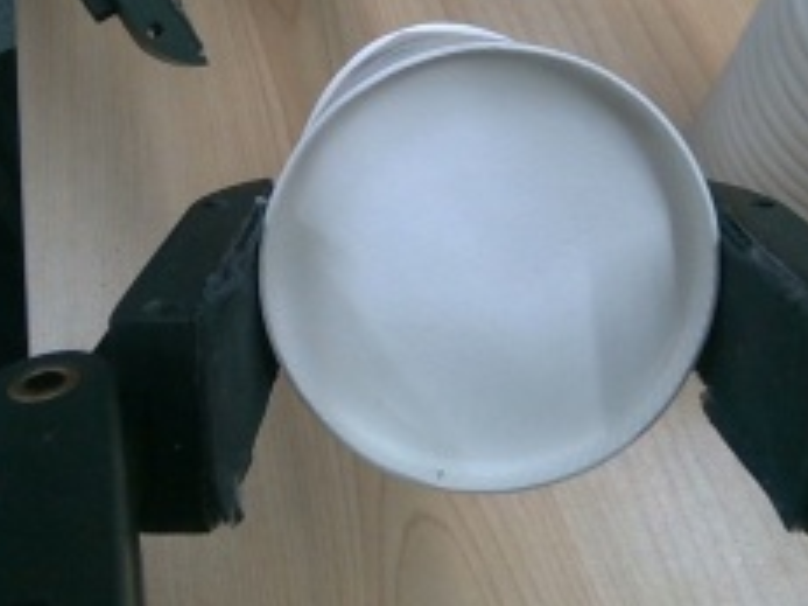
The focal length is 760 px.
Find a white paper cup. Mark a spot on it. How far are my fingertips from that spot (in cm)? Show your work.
Where the fingertips would meet: pixel (470, 250), depth ~ 11.2 cm
White paper cup: pixel (487, 253), depth ~ 8.9 cm
Forward = object depth - fingertip depth = 8.9 - 11.2 = -2.3 cm
Right of the fingertips ~ 0.0 cm
Down from the fingertips ~ -0.1 cm
Distance = sqrt(forward**2 + right**2 + down**2) = sqrt((-2.3)**2 + 0.0**2 + (-0.1)**2) = 2.3 cm
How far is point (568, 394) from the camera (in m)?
0.09
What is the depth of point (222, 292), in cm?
7.7
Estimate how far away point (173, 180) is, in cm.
24.7
